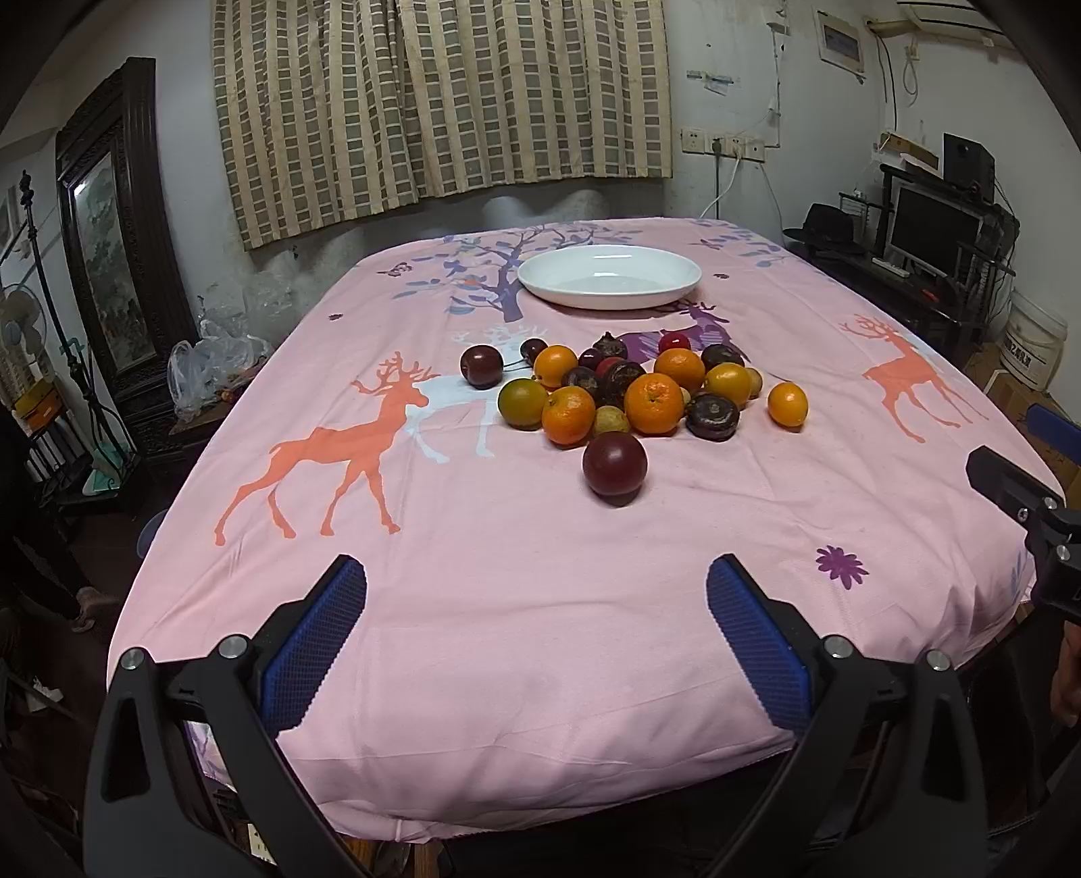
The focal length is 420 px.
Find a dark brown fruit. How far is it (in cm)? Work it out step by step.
Pixel: (613, 461)
Endpoints: (582, 464), (647, 464)
Size in the image = 647 − 582 = 65 px
Actual size ≈ 4.0 cm
Depth = focal length × actual size ÷ size in the image = 420 × 4.0 ÷ 65 = 25.8 cm
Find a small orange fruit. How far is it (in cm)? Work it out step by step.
Pixel: (650, 404)
Endpoints: (654, 373), (654, 433)
Size in the image = 433 − 373 = 60 px
Actual size ≈ 4.4 cm
Depth = focal length × actual size ÷ size in the image = 420 × 4.4 ÷ 60 = 30.8 cm
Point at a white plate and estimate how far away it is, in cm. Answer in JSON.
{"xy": [594, 275], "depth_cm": 59.1}
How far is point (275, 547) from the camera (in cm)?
24.7
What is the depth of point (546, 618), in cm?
19.7
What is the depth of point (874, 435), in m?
0.27
